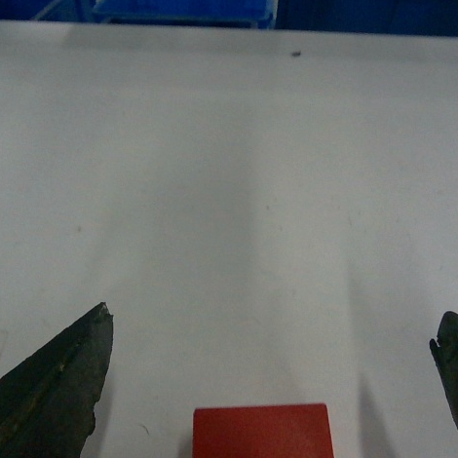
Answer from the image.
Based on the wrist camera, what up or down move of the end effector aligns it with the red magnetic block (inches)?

down: 0.8 inches

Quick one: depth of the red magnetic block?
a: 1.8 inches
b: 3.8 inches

b

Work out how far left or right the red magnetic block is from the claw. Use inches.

right: 0.2 inches

